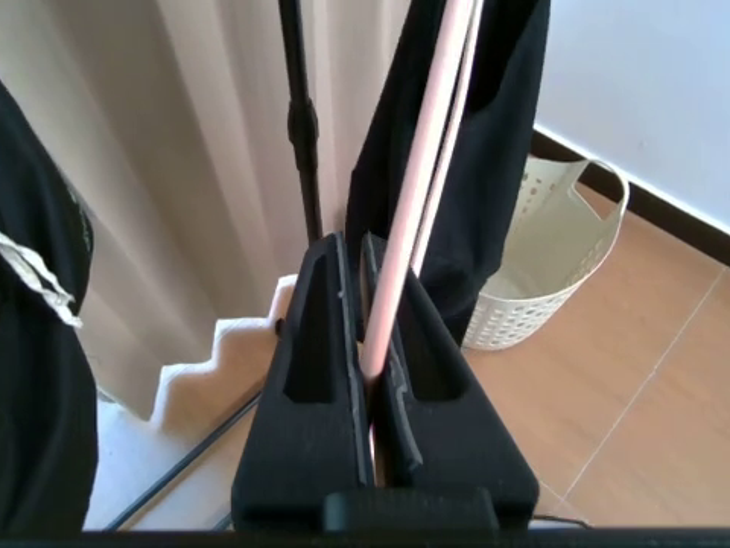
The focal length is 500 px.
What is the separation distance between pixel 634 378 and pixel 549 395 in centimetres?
21.3

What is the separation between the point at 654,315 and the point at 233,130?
45.39 inches

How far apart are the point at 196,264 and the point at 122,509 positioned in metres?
0.572

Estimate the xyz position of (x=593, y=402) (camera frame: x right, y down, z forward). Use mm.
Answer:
(530, 301, 1220)

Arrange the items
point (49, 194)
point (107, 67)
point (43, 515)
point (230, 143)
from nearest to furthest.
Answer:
point (43, 515)
point (49, 194)
point (107, 67)
point (230, 143)

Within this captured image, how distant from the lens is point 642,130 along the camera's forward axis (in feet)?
4.383

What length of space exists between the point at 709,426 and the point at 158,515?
1.242m

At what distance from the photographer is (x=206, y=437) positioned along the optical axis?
3.737ft

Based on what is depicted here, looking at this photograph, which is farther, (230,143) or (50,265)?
(230,143)

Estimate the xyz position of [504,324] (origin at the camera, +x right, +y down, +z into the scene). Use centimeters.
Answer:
(30.8, 11.4, 115.8)

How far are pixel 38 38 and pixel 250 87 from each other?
1.161 feet

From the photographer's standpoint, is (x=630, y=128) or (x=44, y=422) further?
(x=630, y=128)

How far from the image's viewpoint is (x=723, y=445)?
116.9 cm

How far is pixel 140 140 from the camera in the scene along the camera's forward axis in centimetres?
71.4

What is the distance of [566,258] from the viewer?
1226 mm

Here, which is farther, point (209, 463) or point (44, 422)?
point (209, 463)

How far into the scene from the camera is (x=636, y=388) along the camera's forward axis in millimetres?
1238

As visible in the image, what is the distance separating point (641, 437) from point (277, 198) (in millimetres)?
973

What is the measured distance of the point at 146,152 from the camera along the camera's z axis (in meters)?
0.736

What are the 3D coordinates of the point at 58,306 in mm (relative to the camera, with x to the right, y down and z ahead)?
(-256, 27, 390)

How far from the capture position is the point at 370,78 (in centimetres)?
97.4

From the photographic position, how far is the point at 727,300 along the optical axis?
137.5cm

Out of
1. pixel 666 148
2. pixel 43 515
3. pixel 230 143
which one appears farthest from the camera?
pixel 666 148
